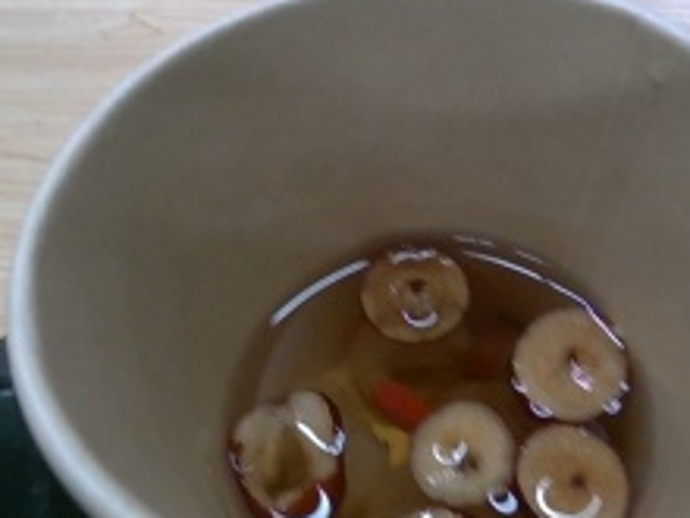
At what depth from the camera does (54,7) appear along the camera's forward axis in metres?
0.251

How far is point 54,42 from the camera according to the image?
0.236 m

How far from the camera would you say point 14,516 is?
0.231 feet

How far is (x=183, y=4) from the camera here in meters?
0.242

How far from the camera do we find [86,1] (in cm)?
25.1

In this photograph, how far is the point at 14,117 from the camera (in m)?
0.213

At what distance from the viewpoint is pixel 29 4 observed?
0.254 metres
